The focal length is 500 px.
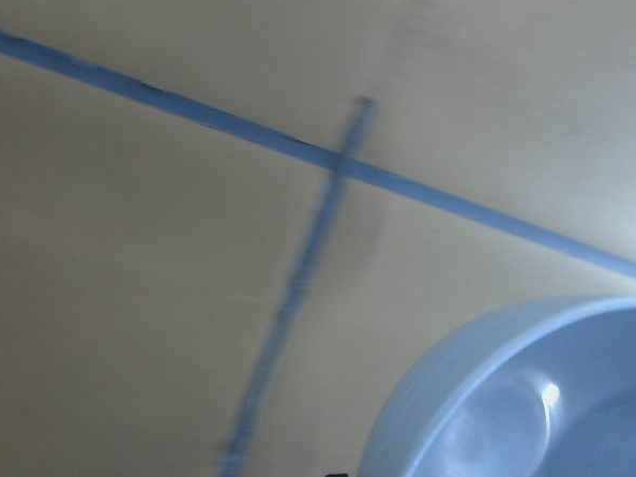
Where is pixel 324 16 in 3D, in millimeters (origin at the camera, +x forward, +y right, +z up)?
(248, 3, 110)

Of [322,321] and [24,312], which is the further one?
[322,321]

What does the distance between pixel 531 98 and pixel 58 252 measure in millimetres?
261

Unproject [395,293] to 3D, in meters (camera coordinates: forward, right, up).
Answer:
(0.273, 0.043, -0.030)

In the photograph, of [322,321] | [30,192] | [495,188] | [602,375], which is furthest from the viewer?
[495,188]

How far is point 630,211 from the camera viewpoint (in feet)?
1.02

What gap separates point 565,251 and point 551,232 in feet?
0.05

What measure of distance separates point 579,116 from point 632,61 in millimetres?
51

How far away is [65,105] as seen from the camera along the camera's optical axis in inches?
8.71

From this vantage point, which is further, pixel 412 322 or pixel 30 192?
pixel 412 322

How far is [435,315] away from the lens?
0.28 meters

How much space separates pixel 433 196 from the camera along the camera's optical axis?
10.76 inches

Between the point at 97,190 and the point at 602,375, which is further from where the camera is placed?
the point at 97,190

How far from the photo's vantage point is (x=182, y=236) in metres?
0.24

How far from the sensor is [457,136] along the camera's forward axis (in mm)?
274

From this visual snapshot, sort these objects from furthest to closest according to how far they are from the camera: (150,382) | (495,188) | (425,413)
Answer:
(495,188), (150,382), (425,413)

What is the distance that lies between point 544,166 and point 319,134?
137 millimetres

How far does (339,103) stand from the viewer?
0.834ft

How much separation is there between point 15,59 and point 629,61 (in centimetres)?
33.2

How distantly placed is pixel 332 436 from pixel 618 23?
0.29 meters

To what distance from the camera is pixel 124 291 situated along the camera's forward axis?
23.5cm

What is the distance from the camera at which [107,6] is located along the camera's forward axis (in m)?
0.22

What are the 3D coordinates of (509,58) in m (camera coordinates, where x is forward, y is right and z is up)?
(0.278, 0.107, 0.101)
